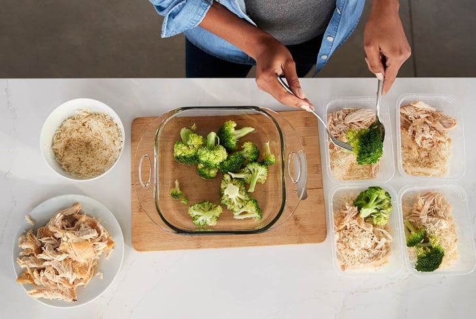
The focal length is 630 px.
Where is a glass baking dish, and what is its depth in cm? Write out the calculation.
Position in the image: (201, 188)
Edges: (133, 174), (305, 166)
Span in the image = sqrt((305 - 133)^2 + (174 - 166)^2) = 172 px
Actual span: about 28.1 cm
Distance = focal length * actual span / span in the image = 630 * 28.1 / 172 = 102.9 cm
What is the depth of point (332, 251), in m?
1.023
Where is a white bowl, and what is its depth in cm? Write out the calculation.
Position in the image: (59, 120)
Edges: (45, 160), (102, 102)
Span in the image = sqrt((102 - 45)^2 + (160 - 102)^2) = 81 px
Actual span: about 12.9 cm
Distance = focal length * actual span / span in the image = 630 * 12.9 / 81 = 100.3 cm
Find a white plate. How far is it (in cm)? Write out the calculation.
Position in the image: (103, 262)
Edges: (53, 197), (103, 291)
Span in the image = sqrt((103 - 53)^2 + (291 - 197)^2) = 106 px
Actual span: about 17.0 cm
Distance = focal length * actual span / span in the image = 630 * 17.0 / 106 = 101.0 cm
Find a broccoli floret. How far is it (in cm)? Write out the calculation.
Position in the image: (374, 205)
Edges: (364, 190), (386, 223)
Span in the image = sqrt((386 - 364)^2 + (223 - 190)^2) = 40 px
Actual span: about 6.2 cm
Distance = focal length * actual span / span in the image = 630 * 6.2 / 40 = 97.7 cm
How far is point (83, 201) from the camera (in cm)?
100.9
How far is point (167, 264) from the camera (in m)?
1.019
